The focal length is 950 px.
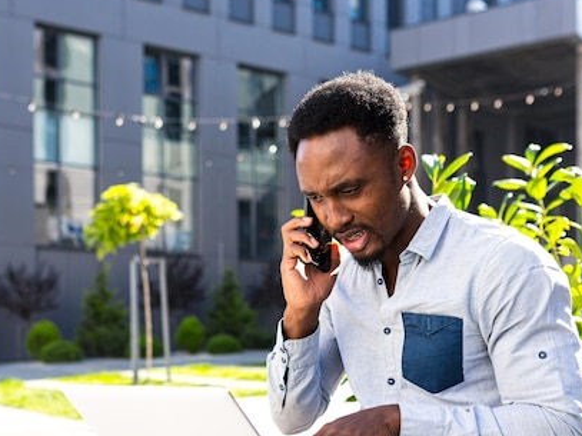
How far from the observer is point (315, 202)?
2166mm

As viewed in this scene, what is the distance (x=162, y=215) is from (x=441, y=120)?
15553mm

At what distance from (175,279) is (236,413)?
2066cm

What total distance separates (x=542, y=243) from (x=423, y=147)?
21.9 m

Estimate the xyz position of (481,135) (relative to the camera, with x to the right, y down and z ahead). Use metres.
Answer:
(5.92, -2.58, 30.09)

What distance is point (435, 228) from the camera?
217cm

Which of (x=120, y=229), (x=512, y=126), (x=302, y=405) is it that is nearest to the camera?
(x=302, y=405)

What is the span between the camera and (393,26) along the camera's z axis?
1130 inches

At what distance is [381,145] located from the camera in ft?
6.91

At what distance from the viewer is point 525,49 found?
2237 cm

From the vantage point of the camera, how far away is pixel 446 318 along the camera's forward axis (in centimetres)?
210

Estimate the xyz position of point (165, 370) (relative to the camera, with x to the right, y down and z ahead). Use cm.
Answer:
(-204, 248, 1534)

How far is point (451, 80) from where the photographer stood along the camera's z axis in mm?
25880

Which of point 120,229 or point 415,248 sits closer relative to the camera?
point 415,248

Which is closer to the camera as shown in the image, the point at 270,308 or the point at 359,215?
the point at 359,215

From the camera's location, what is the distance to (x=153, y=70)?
2368cm

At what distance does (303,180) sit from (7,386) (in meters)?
11.4

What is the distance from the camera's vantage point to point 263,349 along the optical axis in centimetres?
2273

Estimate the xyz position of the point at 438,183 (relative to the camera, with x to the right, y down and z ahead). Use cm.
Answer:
(54, -13, 353)

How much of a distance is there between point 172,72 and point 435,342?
2251 cm

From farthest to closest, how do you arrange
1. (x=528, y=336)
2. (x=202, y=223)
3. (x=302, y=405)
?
(x=202, y=223), (x=302, y=405), (x=528, y=336)

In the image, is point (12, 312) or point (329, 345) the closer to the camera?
point (329, 345)

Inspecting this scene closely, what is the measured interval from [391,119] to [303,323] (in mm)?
545
